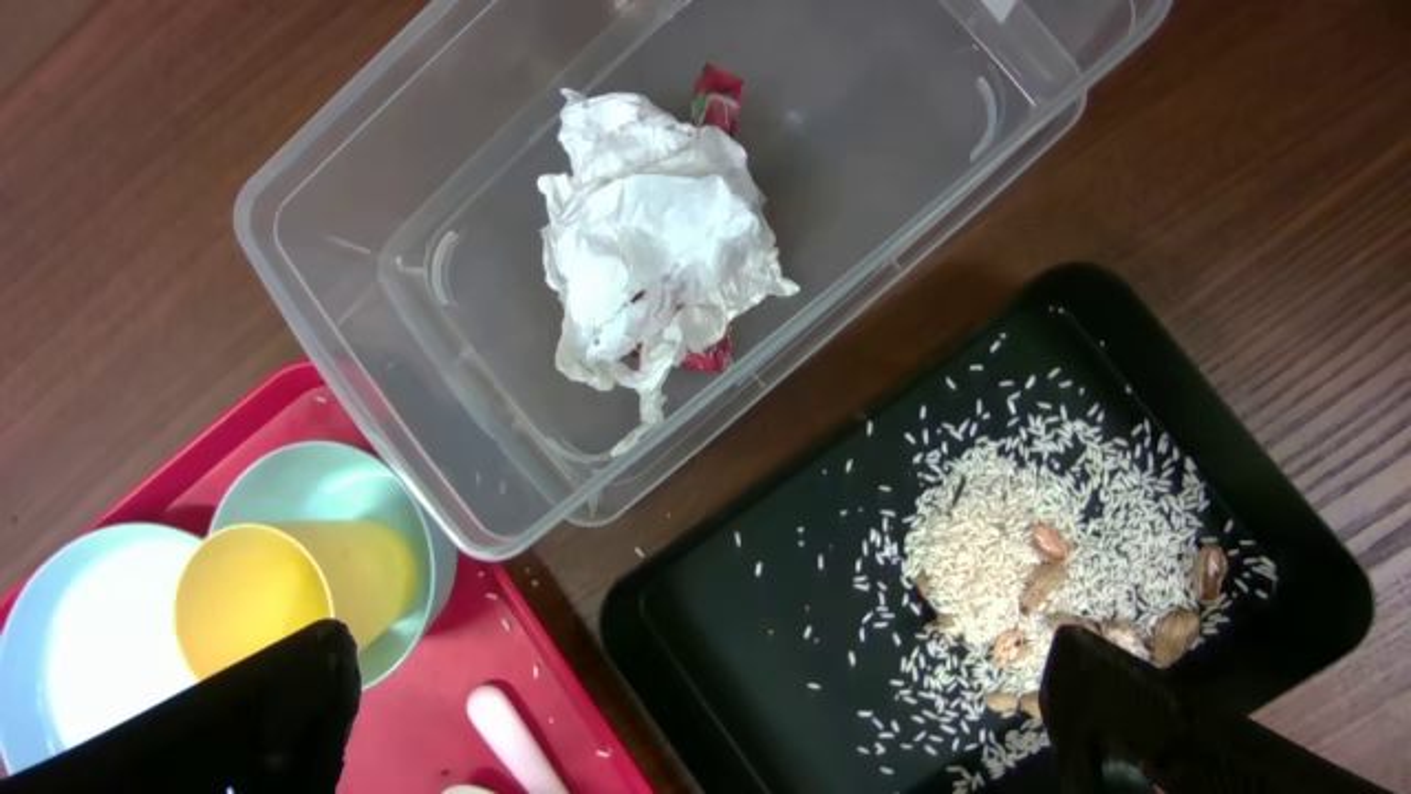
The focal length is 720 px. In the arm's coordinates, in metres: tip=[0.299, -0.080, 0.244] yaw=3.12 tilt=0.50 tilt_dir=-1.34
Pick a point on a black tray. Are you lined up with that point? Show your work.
Black tray: at (713, 653)
Where the gripper would land: (771, 494)
Gap right in the image ≈ -0.028 m
Gap up in the image ≈ -0.079 m
Image right, in the arm's axes = (cos(yaw), sin(yaw)) = (cos(3.12), sin(3.12)) = (-1.000, 0.022)
Image up, in the arm's axes = (-sin(yaw), cos(yaw)) = (-0.022, -1.000)
Move = gap right * image right + gap up * image up = -0.028 * (-1.000, 0.022) + (-0.079) * (-0.022, -1.000) = (0.030, 0.078) m
Target = tip + move = (0.299, -0.080) + (0.030, 0.078) = (0.329, -0.002) m
Length of the move = sqrt(0.030^2 + 0.078^2) = 0.084 m
Lined up (within 0.02 m)? 0.084 >= 0.02, so no
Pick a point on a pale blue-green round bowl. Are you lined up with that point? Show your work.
Pale blue-green round bowl: at (316, 481)
Where the gripper would land: (771, 494)
Gap right in the image ≈ -0.229 m
Gap up in the image ≈ 0.003 m
Image right, in the arm's axes = (cos(yaw), sin(yaw)) = (cos(3.12), sin(3.12)) = (-1.000, 0.022)
Image up, in the arm's axes = (-sin(yaw), cos(yaw)) = (-0.022, -1.000)
Move = gap right * image right + gap up * image up = -0.229 * (-1.000, 0.022) + 0.003 * (-0.022, -1.000) = (0.229, -0.008) m
Target = tip + move = (0.299, -0.080) + (0.229, -0.008) = (0.528, -0.088) m
Length of the move = sqrt(0.229^2 + (-0.008)^2) = 0.229 m
Lined up (within 0.02 m)? 0.229 >= 0.02, so no
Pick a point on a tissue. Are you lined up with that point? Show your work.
Tissue: at (658, 239)
Where the gripper would land: (771, 494)
Gap right in the image ≈ -0.047 m
Gap up in the image ≈ 0.114 m
Image right, in the arm's axes = (cos(yaw), sin(yaw)) = (cos(3.12), sin(3.12)) = (-1.000, 0.022)
Image up, in the arm's axes = (-sin(yaw), cos(yaw)) = (-0.022, -1.000)
Move = gap right * image right + gap up * image up = -0.047 * (-1.000, 0.022) + 0.114 * (-0.022, -1.000) = (0.044, -0.115) m
Target = tip + move = (0.299, -0.080) + (0.044, -0.115) = (0.343, -0.195) m
Length of the move = sqrt(0.044^2 + (-0.115)^2) = 0.123 m
Lined up (within 0.02 m)? 0.123 >= 0.02, so no
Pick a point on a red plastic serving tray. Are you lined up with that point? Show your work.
Red plastic serving tray: at (419, 750)
Where the gripper would land: (771, 494)
Gap right in the image ≈ -0.182 m
Gap up in the image ≈ -0.137 m
Image right, in the arm's axes = (cos(yaw), sin(yaw)) = (cos(3.12), sin(3.12)) = (-1.000, 0.022)
Image up, in the arm's axes = (-sin(yaw), cos(yaw)) = (-0.022, -1.000)
Move = gap right * image right + gap up * image up = -0.182 * (-1.000, 0.022) + (-0.137) * (-0.022, -1.000) = (0.185, 0.133) m
Target = tip + move = (0.299, -0.080) + (0.185, 0.133) = (0.484, 0.053) m
Length of the move = sqrt(0.185^2 + 0.133^2) = 0.228 m
Lined up (within 0.02 m)? 0.228 >= 0.02, so no
